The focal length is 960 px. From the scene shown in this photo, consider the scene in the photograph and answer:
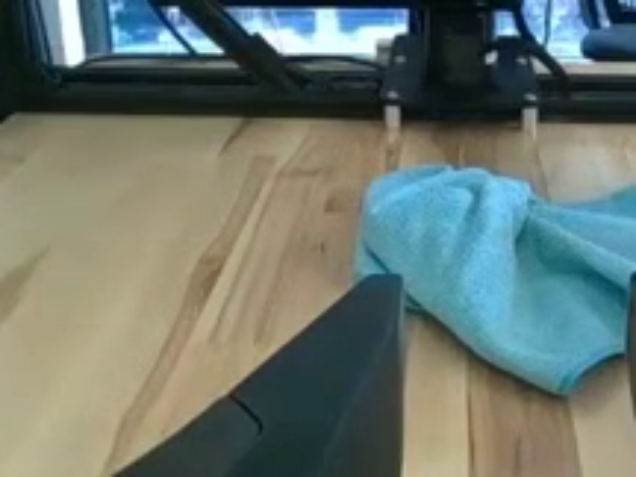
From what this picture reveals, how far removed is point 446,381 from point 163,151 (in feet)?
1.131

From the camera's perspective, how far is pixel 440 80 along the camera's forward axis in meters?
0.745

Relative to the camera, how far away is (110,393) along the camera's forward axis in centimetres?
43.4

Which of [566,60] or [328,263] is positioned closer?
[328,263]

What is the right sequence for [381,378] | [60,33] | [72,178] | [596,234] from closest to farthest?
[381,378] < [596,234] < [72,178] < [60,33]

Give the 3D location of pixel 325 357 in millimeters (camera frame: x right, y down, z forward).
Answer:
(1, 10, 83)

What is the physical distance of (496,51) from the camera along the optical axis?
76.2cm

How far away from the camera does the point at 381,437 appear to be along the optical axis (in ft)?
0.282

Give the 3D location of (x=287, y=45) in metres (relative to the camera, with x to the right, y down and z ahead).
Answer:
(-0.027, -0.187, 0.917)

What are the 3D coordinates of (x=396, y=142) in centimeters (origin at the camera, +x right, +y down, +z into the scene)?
(5.9, -7.1, 70.1)

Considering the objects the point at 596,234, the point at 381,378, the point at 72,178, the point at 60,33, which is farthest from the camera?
the point at 60,33

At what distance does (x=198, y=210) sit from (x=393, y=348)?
1.709 feet

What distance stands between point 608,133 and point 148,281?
0.374 m

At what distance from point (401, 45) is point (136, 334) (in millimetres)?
420

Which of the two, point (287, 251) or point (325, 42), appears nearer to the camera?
point (287, 251)

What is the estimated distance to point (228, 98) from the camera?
0.768 metres

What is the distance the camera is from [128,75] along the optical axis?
0.805 m

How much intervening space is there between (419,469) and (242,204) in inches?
10.71

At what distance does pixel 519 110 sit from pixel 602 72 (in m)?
0.123

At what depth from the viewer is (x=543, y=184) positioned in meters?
0.624

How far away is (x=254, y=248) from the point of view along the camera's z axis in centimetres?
55.5

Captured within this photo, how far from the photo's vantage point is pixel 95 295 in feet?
1.684

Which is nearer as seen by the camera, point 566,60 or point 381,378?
point 381,378
